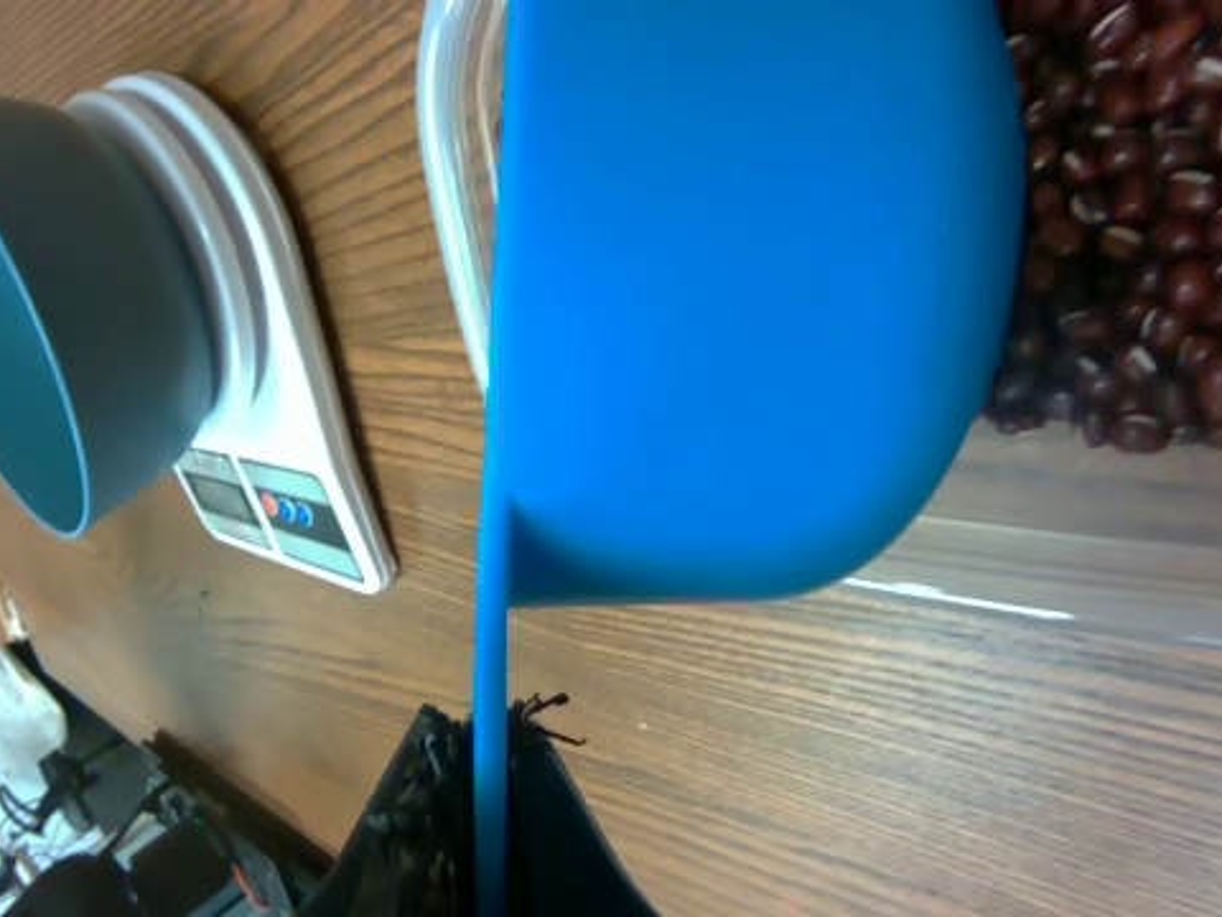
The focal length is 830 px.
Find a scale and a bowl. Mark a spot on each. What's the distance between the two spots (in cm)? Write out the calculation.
Scale: at (268, 472), depth ≈ 36.6 cm
Bowl: at (26, 230), depth ≈ 24.3 cm
Offset across the image ≈ 8.4 cm
Depth offset = 36.6 − 24.3 = 12.3 cm
Distance = √(offset across the image² + depth offset²) = √(8.4² + 12.3²) = 14.9 cm
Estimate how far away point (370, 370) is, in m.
0.319
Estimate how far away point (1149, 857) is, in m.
0.186
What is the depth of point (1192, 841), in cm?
17.8
